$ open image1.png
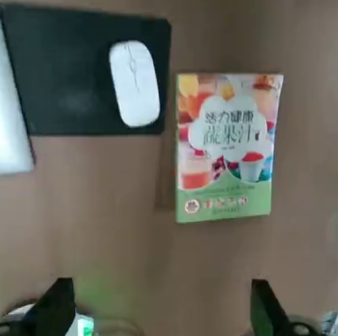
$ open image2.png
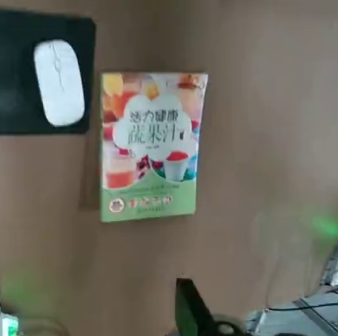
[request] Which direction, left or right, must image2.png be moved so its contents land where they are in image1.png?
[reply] right
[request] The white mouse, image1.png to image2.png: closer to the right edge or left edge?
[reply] left edge
